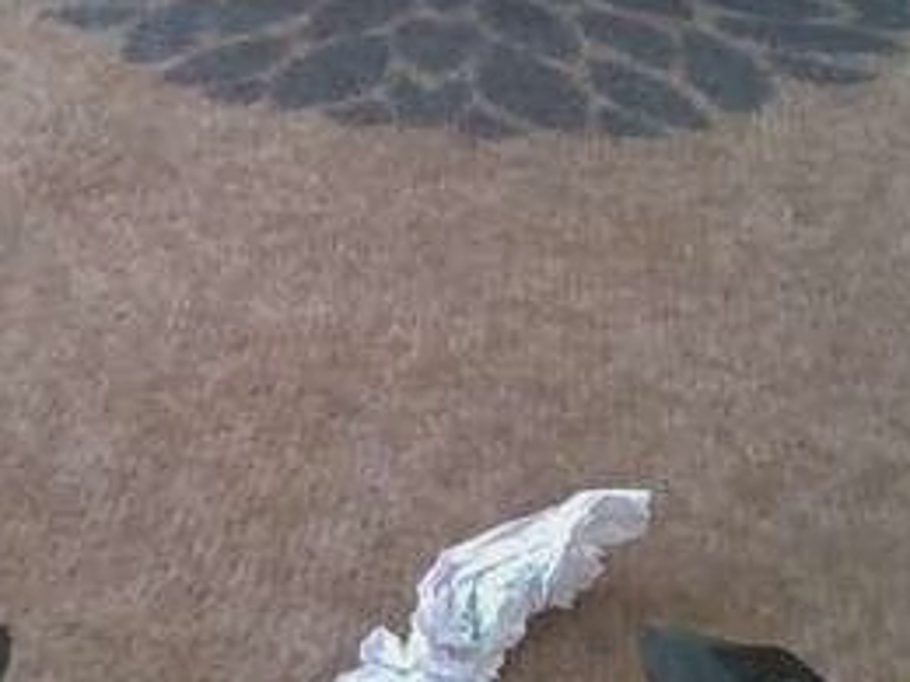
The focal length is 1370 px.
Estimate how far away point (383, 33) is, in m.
0.48
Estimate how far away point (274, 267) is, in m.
0.36
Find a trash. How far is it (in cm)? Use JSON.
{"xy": [484, 610], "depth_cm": 25.1}
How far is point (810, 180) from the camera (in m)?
0.40
